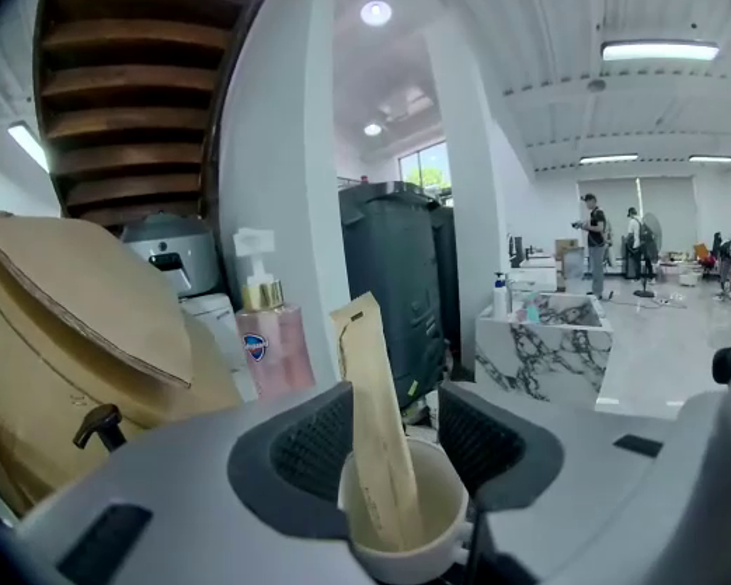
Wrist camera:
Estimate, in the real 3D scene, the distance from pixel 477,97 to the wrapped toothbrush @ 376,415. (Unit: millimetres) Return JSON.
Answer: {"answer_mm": 1377}
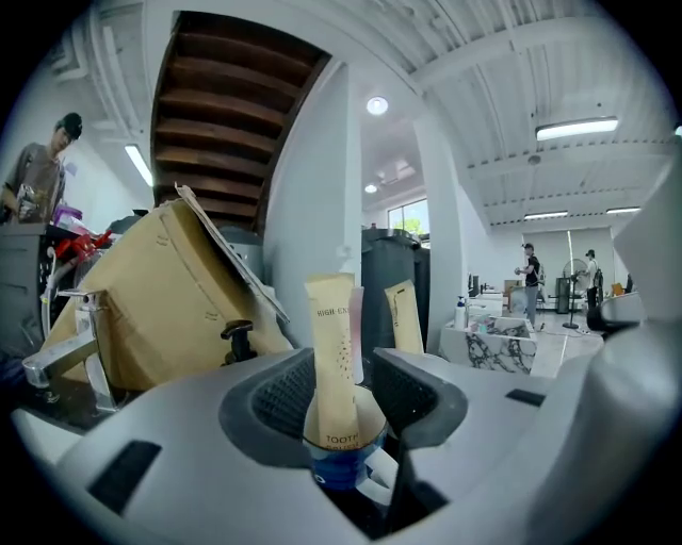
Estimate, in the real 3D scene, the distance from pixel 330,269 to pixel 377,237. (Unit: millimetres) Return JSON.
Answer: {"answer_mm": 331}
